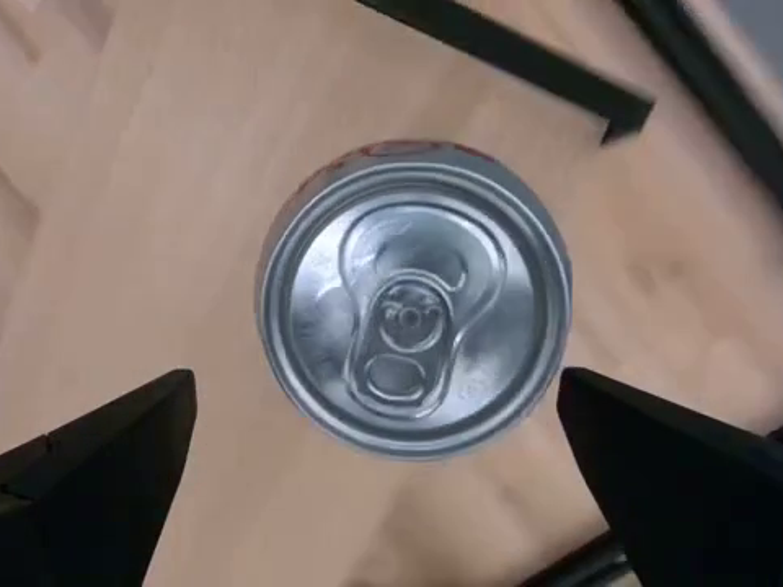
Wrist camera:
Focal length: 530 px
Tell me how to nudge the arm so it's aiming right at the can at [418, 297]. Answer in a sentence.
In the wrist camera view, aligning the jaws with the can at [418, 297] takes a move of 0.008 m to the right and 0.014 m up.
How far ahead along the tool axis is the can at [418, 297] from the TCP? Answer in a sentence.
Moving straight along its axis, the tool tip reaches the level of the can at [418, 297] after 0.014 m.
